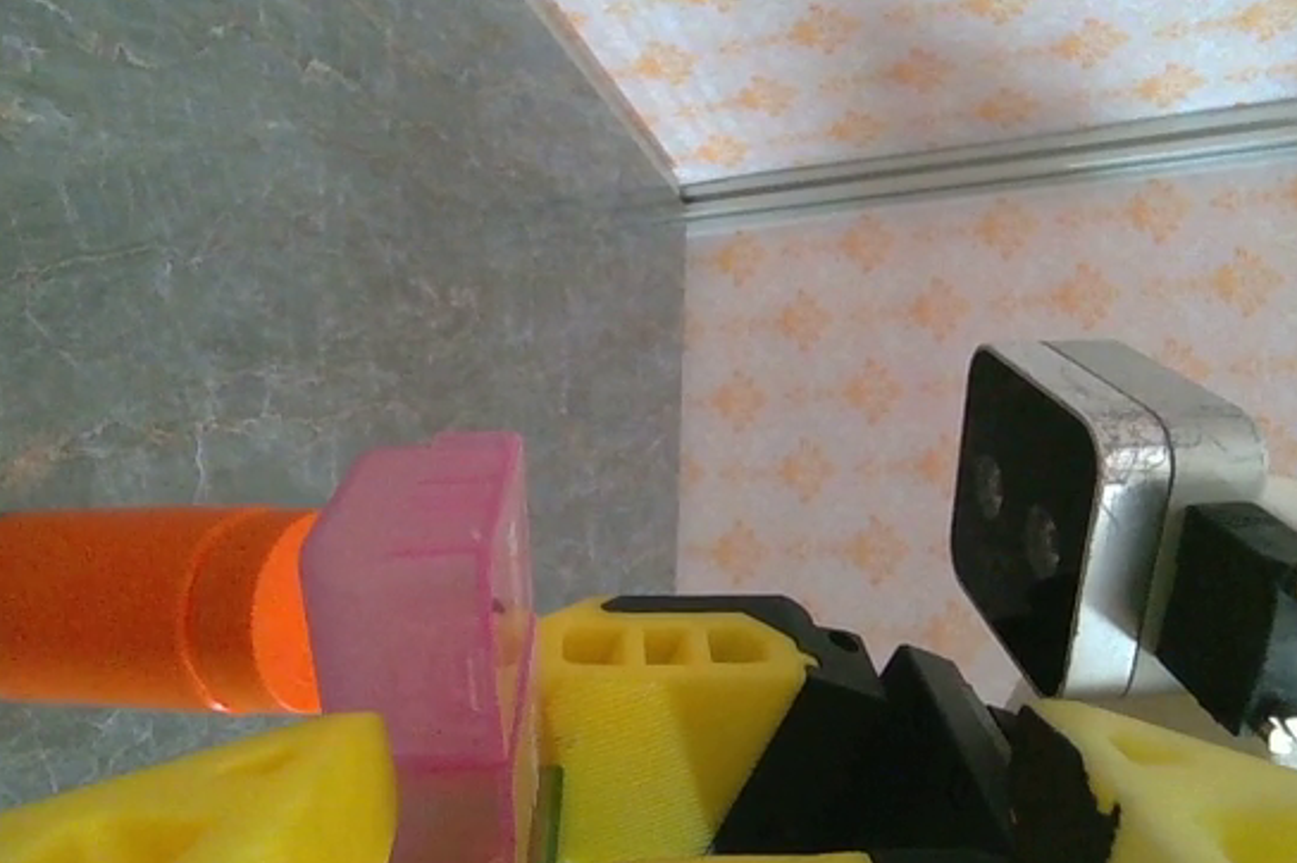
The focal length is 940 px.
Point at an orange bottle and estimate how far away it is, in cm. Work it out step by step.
Position in the image: (75, 606)
Opposite edges: (132, 511), (132, 706)
Size in pixels = 706 - 511 = 195 px
Actual size ≈ 4.9 cm
Depth = focal length * actual size / size in pixels = 940 * 4.9 / 195 = 23.6 cm
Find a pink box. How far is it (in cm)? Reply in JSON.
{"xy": [413, 559], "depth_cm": 9.7}
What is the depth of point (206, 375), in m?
0.338
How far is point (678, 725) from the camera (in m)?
0.154
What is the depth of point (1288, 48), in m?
0.695
